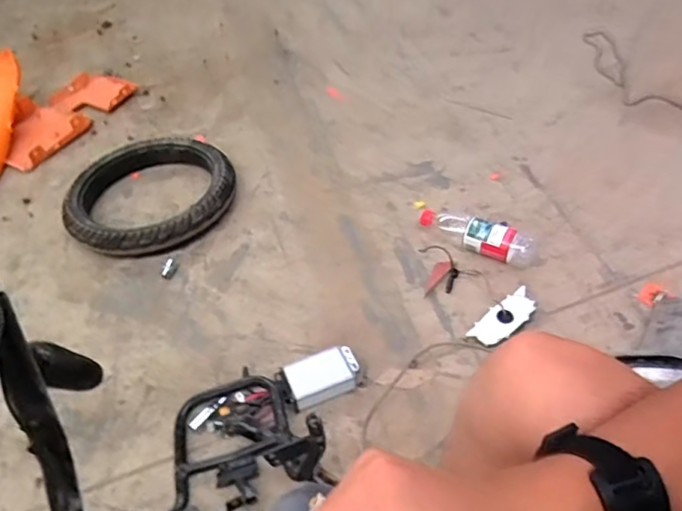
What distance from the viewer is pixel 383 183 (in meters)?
1.27

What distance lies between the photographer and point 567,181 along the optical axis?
1.20m

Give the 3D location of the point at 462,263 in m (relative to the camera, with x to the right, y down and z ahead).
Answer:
(0.228, 0.015, 1.056)

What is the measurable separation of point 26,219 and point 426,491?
49.93 inches

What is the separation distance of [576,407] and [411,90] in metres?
1.29

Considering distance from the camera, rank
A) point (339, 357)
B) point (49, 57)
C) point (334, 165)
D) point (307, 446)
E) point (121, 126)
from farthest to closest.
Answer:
point (49, 57) → point (121, 126) → point (334, 165) → point (339, 357) → point (307, 446)

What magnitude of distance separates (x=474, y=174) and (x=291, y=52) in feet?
2.65

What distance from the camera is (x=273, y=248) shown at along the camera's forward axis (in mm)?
1140

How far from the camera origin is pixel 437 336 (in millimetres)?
955

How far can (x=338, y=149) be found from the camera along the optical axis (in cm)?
136.5

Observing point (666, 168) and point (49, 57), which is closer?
point (666, 168)

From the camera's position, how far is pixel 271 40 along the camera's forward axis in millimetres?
1822

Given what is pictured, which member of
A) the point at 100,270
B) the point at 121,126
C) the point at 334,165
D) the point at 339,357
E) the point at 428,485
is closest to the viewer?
the point at 428,485

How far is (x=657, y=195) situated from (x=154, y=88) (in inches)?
51.99

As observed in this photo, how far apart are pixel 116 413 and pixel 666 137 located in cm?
129.9

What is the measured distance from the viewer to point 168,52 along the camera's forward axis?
5.773 feet

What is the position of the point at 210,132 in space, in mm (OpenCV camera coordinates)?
(-343, -325, 1488)

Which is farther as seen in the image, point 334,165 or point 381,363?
point 334,165

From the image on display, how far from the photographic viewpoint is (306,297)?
3.385ft

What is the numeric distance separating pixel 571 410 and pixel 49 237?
117.5 cm

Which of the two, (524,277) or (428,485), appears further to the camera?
(524,277)

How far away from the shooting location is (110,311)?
104.5cm

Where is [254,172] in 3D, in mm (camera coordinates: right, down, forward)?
(-202, -193, 1314)
